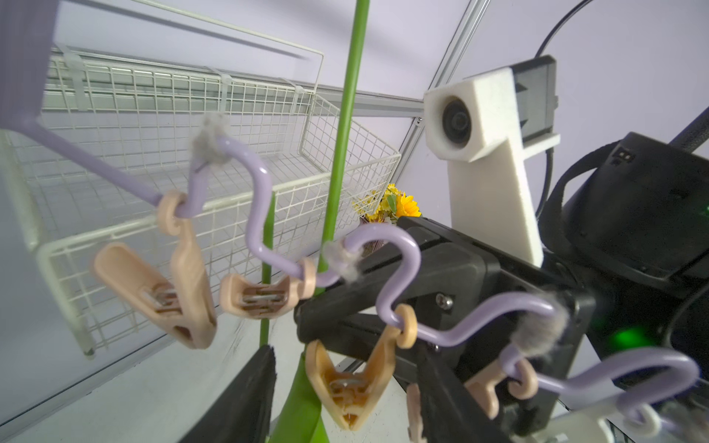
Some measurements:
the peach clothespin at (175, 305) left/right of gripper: left
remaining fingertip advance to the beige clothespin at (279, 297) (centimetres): 0.9
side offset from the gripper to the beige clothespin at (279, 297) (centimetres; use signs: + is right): -2.6
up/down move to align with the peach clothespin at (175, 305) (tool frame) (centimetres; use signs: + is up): 2.3
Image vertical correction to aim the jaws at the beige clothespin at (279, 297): up
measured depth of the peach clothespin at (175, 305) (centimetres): 8.8
